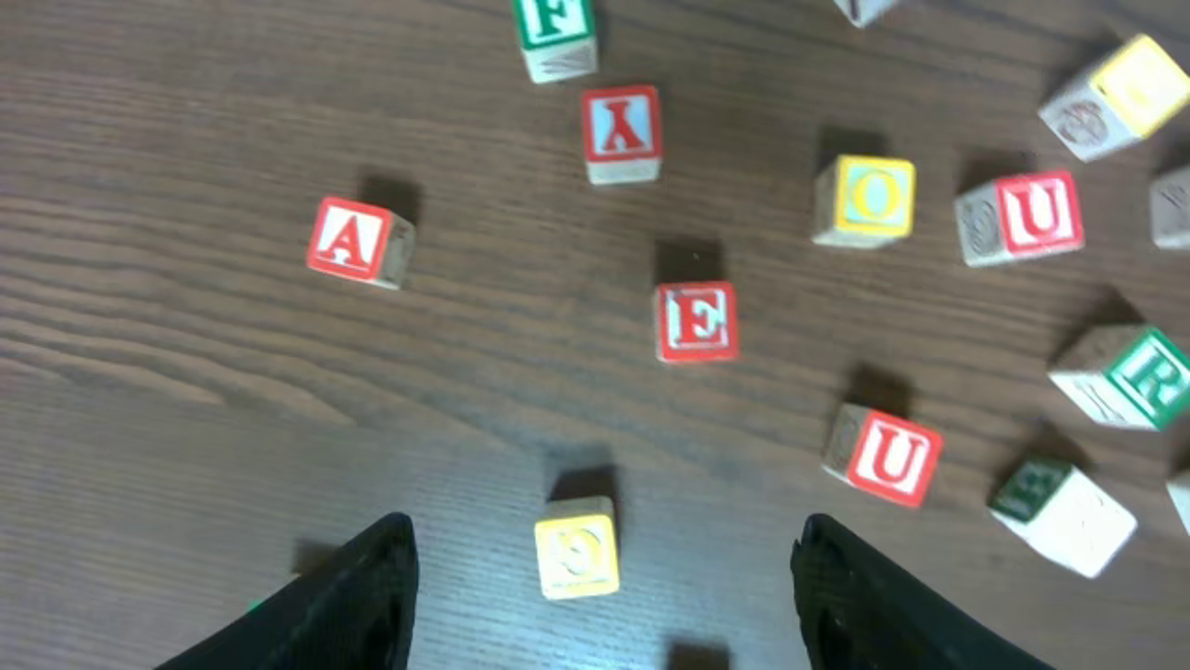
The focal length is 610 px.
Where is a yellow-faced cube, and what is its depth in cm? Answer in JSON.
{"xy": [577, 527], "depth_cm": 23.6}
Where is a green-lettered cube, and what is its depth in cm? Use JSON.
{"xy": [551, 30], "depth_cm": 24.2}
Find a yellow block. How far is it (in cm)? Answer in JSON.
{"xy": [1142, 82], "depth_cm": 22.8}
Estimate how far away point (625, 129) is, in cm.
23.9
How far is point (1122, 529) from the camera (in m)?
0.23
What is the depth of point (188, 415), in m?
0.28
